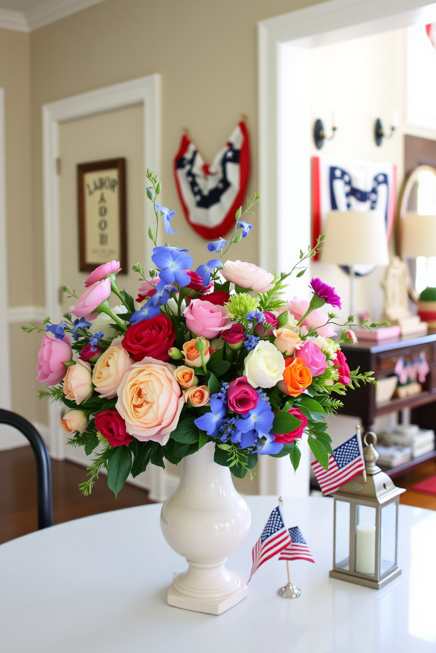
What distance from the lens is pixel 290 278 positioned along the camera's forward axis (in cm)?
292

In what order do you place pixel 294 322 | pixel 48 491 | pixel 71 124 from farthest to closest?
pixel 71 124, pixel 48 491, pixel 294 322

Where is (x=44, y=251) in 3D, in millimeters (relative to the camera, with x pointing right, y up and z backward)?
(-1128, 488, -4372)

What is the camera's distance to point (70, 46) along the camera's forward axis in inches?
158

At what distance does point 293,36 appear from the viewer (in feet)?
9.04

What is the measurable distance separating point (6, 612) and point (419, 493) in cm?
311

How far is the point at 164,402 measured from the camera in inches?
36.6

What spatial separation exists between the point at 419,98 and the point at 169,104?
71.4 inches

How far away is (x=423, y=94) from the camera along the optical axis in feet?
14.2

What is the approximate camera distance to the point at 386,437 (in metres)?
3.98

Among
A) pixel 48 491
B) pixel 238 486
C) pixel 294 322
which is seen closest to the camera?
pixel 294 322

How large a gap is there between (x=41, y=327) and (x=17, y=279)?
40 cm

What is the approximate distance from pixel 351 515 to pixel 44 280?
3.60 metres

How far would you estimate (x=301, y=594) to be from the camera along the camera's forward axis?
45.7 inches

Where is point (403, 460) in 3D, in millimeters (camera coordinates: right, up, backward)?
(1045, -751, -3809)

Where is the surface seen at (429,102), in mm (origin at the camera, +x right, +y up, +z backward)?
(1386, 1466, -4408)

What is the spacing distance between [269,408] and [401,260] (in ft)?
11.2

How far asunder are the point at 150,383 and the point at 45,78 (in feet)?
12.6

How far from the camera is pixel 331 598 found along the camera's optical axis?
114cm

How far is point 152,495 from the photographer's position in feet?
11.8

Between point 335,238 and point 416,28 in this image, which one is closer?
point 335,238

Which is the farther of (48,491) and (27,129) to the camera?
(27,129)
